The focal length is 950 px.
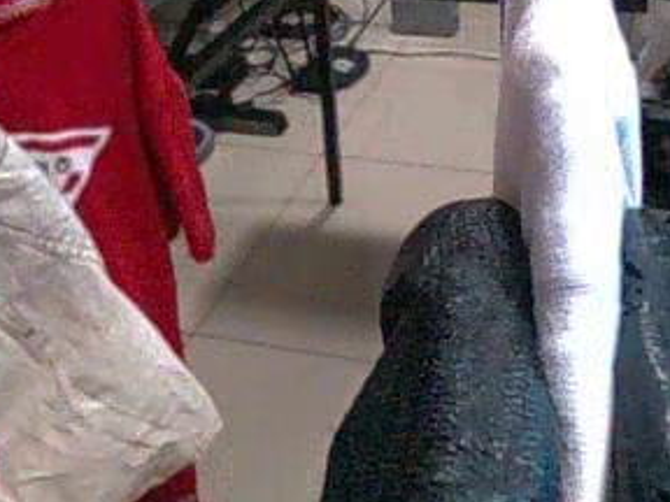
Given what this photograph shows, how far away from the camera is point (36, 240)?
25.13 inches

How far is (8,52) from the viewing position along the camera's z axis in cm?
70.3

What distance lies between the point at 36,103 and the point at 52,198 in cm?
12.9

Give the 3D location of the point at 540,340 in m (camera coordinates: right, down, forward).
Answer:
(0.015, 0.007, 0.069)

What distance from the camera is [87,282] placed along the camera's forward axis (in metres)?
0.67

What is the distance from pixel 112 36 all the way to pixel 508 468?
0.72 meters

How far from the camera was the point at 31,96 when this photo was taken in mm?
723

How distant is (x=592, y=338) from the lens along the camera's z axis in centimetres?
6.7

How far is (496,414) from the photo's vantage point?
0.06m

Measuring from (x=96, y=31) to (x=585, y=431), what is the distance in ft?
2.35

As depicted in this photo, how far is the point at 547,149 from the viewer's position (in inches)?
2.93

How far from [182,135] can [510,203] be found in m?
0.74

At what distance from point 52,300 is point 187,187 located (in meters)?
0.18

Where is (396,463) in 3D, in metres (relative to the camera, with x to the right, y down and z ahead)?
(0.004, 0.014, 0.063)

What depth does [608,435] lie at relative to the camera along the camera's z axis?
65 millimetres

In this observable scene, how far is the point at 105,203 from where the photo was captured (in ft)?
2.59

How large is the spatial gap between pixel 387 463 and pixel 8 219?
1.959ft

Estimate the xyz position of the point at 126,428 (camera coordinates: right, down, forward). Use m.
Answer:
(-0.149, 0.129, 0.728)
